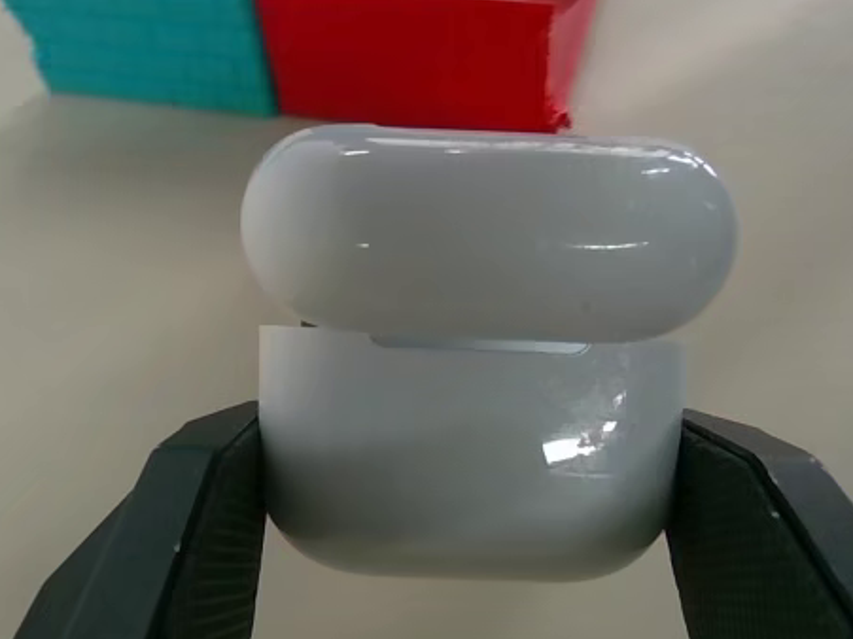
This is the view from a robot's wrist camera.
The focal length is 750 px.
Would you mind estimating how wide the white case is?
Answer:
2.7 centimetres.
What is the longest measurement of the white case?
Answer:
4.8 centimetres.
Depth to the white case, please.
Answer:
8.3 centimetres.
